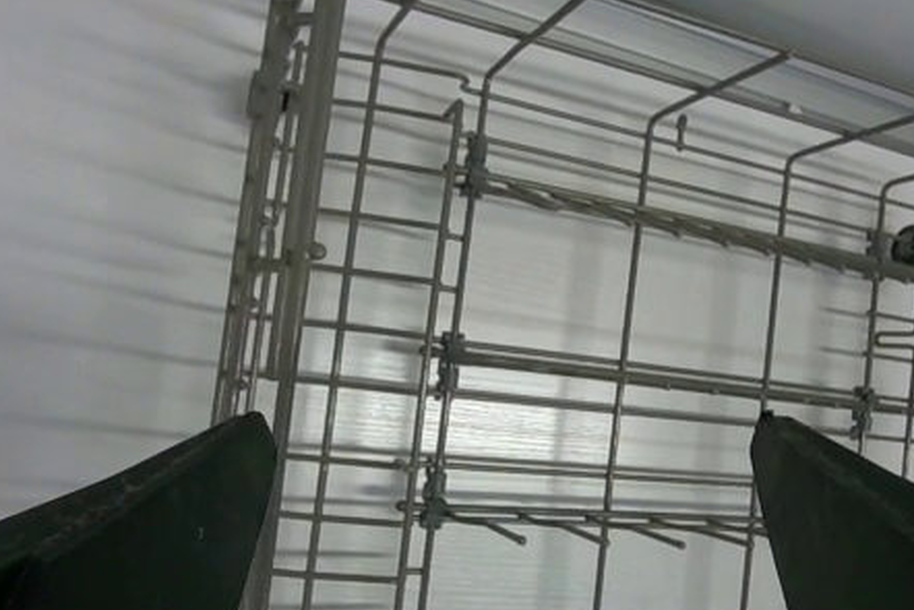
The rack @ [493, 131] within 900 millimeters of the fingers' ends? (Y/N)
Y
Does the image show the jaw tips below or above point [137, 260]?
below
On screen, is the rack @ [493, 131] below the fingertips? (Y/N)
N
